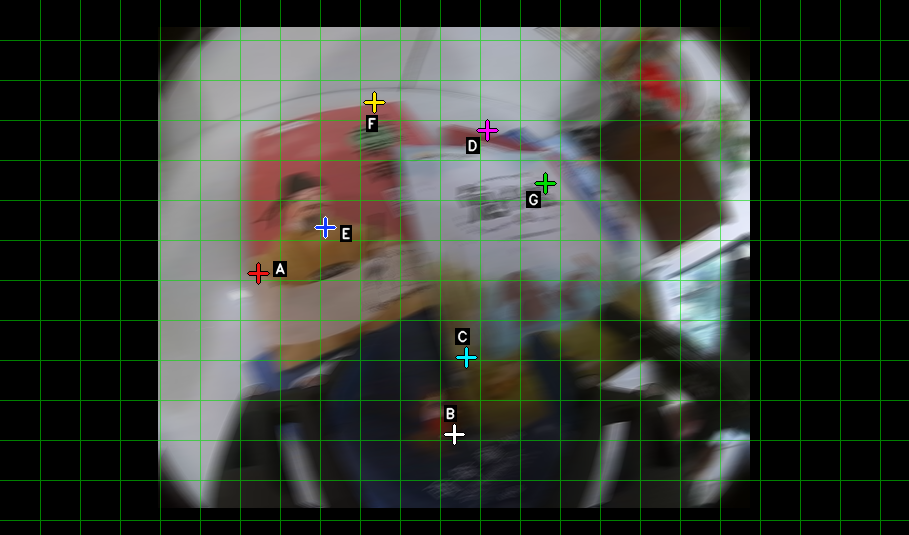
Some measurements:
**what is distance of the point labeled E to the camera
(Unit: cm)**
12.6 centimeters

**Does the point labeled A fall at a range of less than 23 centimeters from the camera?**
yes

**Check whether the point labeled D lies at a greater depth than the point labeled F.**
yes

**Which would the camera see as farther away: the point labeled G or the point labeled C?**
the point labeled G

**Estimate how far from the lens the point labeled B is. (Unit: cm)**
11.3 centimeters

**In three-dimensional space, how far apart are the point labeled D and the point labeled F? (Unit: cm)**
14.2 centimeters

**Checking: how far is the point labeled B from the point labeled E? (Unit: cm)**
15.1 centimeters

